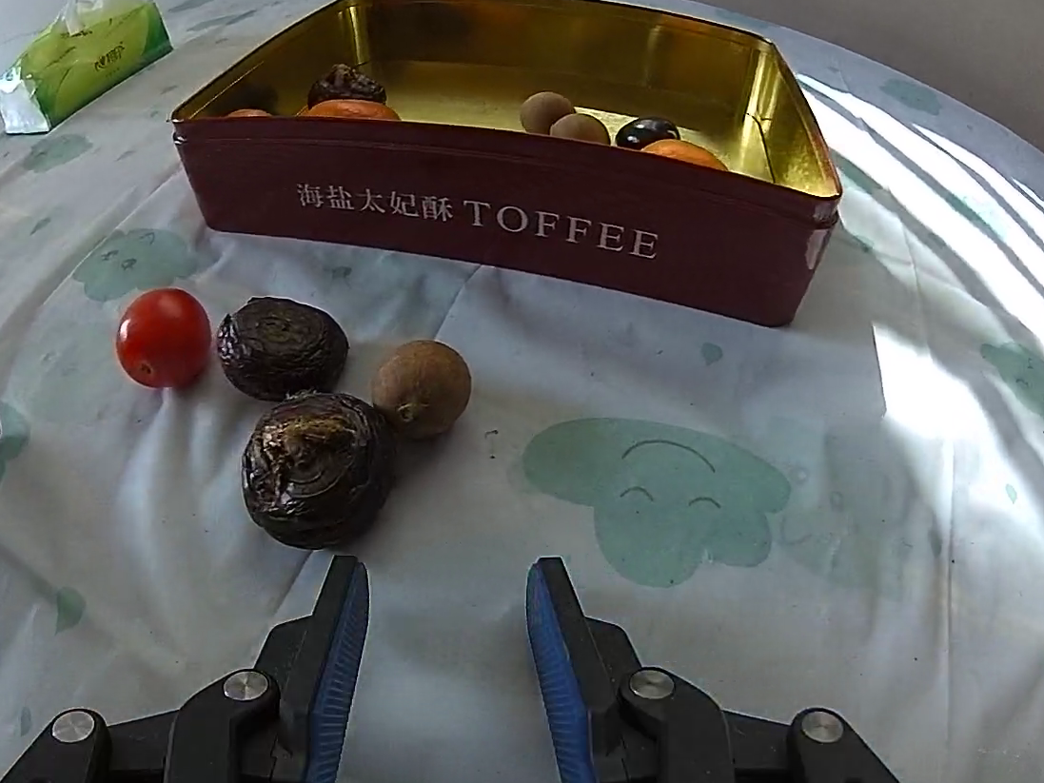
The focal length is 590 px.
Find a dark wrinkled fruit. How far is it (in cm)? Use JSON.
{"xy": [319, 459], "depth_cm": 12.4}
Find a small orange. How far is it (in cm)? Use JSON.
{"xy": [695, 149], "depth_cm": 17.6}
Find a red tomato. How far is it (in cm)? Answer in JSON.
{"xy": [166, 330], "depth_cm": 15.4}
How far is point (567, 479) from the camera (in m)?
0.145
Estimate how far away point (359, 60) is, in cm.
30.2
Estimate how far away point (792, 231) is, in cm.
14.2
